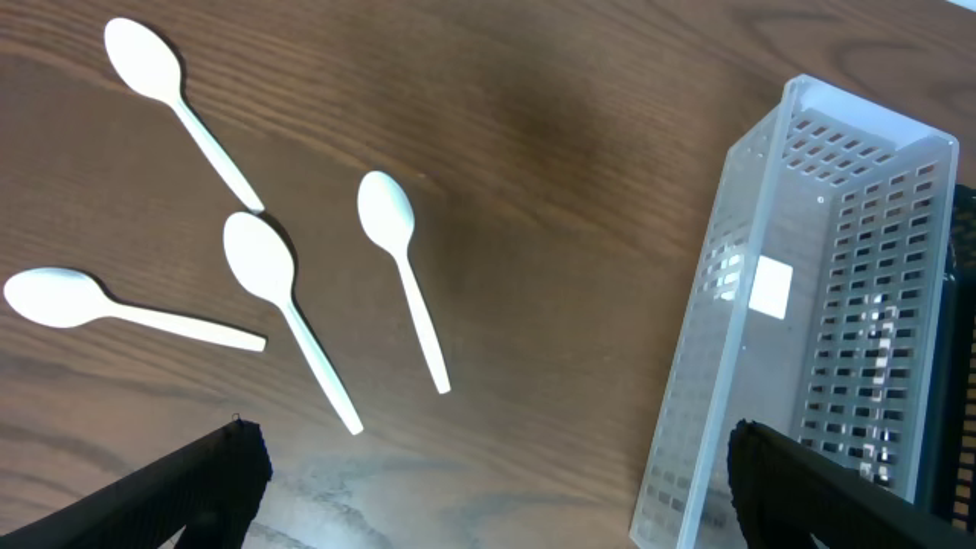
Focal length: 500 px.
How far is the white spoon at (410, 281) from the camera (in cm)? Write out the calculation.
Real span: about 16.4 cm
Edges: (370, 172), (449, 384)
Span in pixels = sqrt((449 - 370)^2 + (384 - 172)^2) = 226 px
Depth = focal length * real span / span in pixels = 500 * 16.4 / 226 = 36.3 cm
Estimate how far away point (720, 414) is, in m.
0.276
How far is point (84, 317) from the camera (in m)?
0.320
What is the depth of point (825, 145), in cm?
37.2
